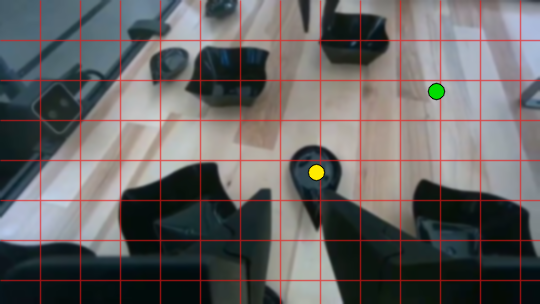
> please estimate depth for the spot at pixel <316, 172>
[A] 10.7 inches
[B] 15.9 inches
[A]
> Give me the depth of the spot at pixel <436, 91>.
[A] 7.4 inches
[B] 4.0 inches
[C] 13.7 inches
[C]
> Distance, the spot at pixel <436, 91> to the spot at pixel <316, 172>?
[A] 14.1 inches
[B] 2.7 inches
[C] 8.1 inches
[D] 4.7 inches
[C]
